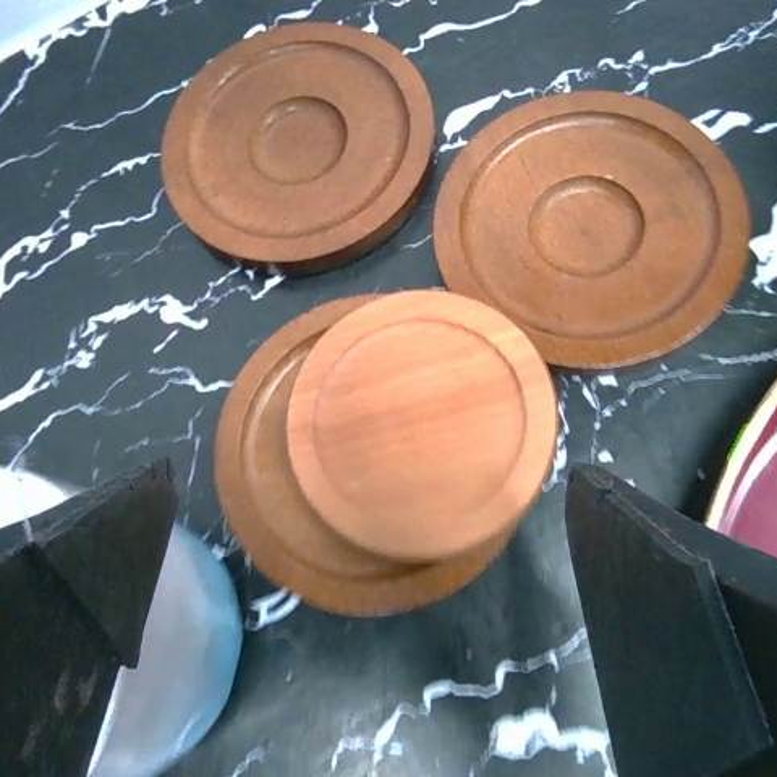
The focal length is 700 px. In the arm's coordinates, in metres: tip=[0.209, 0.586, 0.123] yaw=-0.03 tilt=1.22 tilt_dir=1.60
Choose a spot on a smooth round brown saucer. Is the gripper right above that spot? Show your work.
Smooth round brown saucer: pixel (593, 227)
Going straight down, the gripper lands at: (414, 534)
Gap right in the picture ≈ 0.067 m
Gap up in the picture ≈ 0.108 m
Picture right, in the arm's axes = (cos(yaw), sin(yaw)) = (cos(-0.03), sin(-0.03)) = (1.000, -0.030)
Picture up, in the arm's axes = (-sin(yaw), cos(yaw)) = (0.030, 1.000)
Move = gap right × picture right + gap up × picture up = 0.067 × (1.000, -0.030) + 0.108 × (0.030, 1.000) = (0.070, 0.106) m
Goal = tip + move = (0.209, 0.586) + (0.070, 0.106) = (0.279, 0.692) m
Length of the move = √(0.070² + 0.106²) = 0.127 m
Lined up (within 0.02 m)? 0.127 ≥ 0.02, so no
